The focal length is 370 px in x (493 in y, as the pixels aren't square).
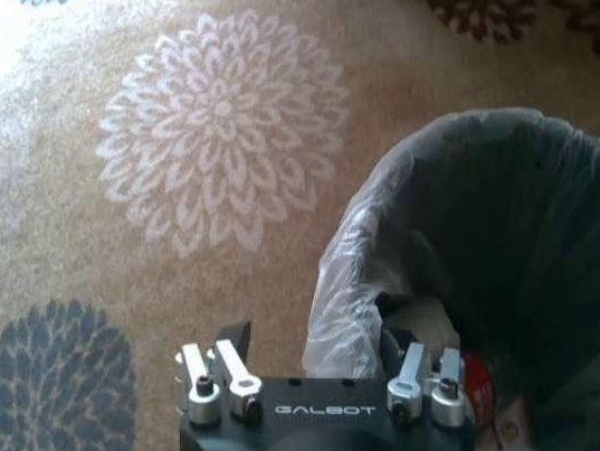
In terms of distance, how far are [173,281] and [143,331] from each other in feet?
0.24

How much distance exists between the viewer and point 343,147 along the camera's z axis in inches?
27.01

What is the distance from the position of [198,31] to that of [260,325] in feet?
1.96

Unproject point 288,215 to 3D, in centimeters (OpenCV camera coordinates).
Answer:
(-2.0, -1.4, 62.9)

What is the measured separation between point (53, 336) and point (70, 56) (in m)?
0.55

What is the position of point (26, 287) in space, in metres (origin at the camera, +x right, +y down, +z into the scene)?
(-0.459, 0.077, 0.597)

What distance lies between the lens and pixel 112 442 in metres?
0.49

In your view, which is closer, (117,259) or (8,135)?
(117,259)

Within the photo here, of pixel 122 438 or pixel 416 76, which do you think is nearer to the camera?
pixel 122 438

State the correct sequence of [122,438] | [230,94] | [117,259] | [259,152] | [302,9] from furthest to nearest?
[302,9]
[230,94]
[259,152]
[117,259]
[122,438]

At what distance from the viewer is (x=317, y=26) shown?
2.807 ft

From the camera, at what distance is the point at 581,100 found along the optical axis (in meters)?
0.68

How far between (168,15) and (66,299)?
23.27 inches

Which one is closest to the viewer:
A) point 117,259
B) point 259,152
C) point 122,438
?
point 122,438

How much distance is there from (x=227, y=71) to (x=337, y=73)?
9.70 inches

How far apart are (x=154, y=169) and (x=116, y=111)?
16.9 centimetres

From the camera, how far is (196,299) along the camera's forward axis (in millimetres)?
572

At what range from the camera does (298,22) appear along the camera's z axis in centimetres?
86.6

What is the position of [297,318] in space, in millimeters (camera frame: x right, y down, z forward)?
(-4, 104, 549)

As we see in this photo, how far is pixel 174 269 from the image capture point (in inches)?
23.53

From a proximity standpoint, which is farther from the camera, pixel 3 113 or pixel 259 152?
pixel 3 113

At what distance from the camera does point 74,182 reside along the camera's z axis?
68.8 centimetres

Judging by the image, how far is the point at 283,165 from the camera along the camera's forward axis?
26.68 inches
